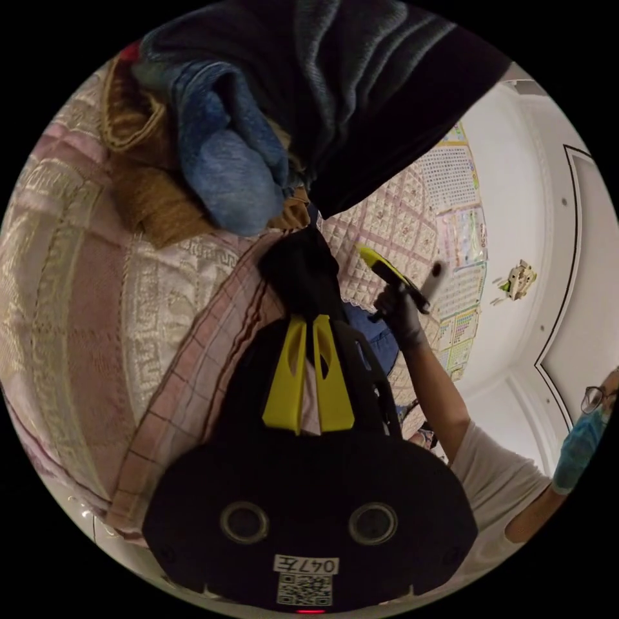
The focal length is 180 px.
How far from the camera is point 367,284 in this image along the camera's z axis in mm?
1016

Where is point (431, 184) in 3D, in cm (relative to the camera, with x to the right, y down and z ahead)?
(116.2, -124.9, 125.0)

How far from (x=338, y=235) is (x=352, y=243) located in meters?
0.086

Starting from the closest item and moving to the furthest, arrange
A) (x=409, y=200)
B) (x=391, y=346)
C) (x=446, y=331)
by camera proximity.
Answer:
(x=409, y=200) → (x=391, y=346) → (x=446, y=331)

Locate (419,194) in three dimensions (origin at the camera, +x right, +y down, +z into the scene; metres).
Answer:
(0.697, -0.772, 0.896)

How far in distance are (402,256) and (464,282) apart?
1.560 meters

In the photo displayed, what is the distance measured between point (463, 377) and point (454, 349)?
1.190 metres

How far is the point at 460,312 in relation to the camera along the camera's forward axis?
201.5 centimetres

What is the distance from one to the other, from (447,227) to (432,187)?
457mm

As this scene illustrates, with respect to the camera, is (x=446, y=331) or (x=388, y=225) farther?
(x=446, y=331)

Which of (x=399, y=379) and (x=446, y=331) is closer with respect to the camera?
(x=399, y=379)

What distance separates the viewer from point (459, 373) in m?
2.763

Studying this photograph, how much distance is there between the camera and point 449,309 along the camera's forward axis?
1996mm

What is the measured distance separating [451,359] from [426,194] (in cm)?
279.1

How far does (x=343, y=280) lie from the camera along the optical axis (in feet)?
3.178

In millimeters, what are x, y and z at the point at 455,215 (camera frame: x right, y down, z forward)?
(1516, -1036, 1375)

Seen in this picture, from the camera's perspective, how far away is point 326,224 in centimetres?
82.5

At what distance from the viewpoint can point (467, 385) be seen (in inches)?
119.56

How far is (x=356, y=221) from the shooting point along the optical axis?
0.833 m

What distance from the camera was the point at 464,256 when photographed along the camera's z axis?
1.598 metres

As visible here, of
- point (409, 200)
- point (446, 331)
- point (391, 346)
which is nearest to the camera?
point (409, 200)

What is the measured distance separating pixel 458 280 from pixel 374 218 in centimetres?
174.2

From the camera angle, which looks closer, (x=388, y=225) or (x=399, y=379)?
(x=388, y=225)
